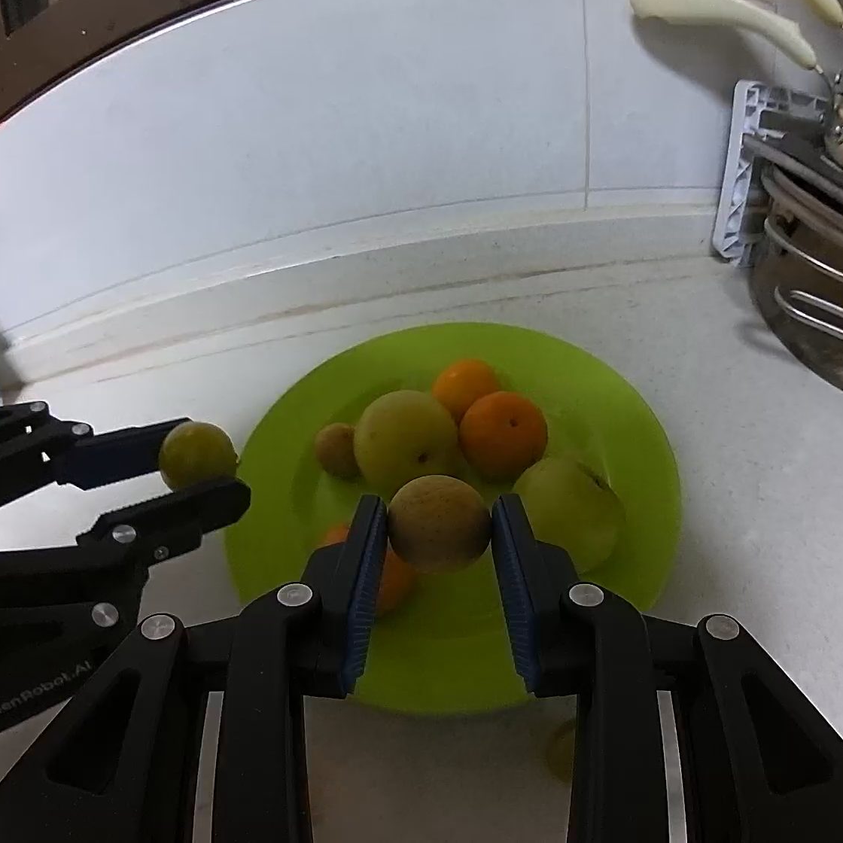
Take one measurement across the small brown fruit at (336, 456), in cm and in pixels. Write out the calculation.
Physical size: about 2.8 cm
Edge pixels: (332, 424), (339, 478)
Size in pixels = sqrt((339 - 332)^2 + (478 - 424)^2) = 54 px
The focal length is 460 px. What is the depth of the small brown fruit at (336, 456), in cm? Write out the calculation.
Depth = focal length * physical size / size in pixels = 460 * 2.8 / 54 = 23.9 cm
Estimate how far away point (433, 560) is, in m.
0.114
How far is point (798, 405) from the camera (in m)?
0.234
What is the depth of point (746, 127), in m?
0.255
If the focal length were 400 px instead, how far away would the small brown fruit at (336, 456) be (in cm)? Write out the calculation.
Depth = focal length * physical size / size in pixels = 400 * 2.8 / 54 = 20.7 cm
